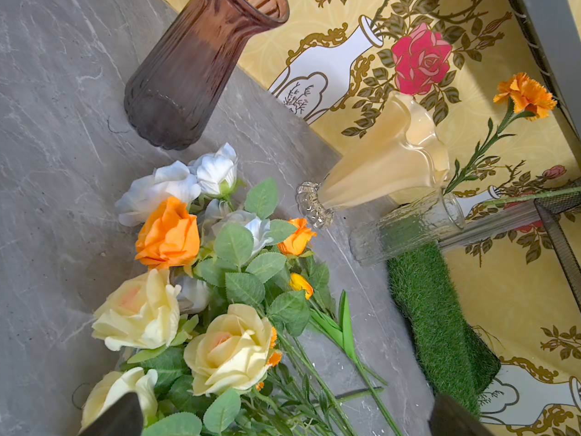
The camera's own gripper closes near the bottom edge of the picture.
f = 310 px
Operator: What's the horizontal offset of the smoky purple-brown vase from the tool tip in this view?
Options: 38 millimeters to the left | 38 millimeters to the right
Robot: 38 millimeters to the left
Operator: What's the horizontal offset of the soft cream bloom at pixel (137,316) from the tool tip in this view?
Options: 115 millimeters to the left | 115 millimeters to the right
Robot: 115 millimeters to the left
Operator: What's the forward offset of the smoky purple-brown vase from the fingertips along the tool axis?
Options: 92 millimeters | 55 millimeters | 260 millimeters | 155 millimeters
Robot: 260 millimeters
Operator: how far ahead along the gripper direction is the soft cream bloom at pixel (137,316)
Options: 545 millimeters | 129 millimeters | 265 millimeters
Robot: 129 millimeters
Operator: Quick one: in the hand's frame, is the smoky purple-brown vase up or down from the tool line, and how far?
Options: 135 millimeters up | 135 millimeters down
Robot: 135 millimeters up
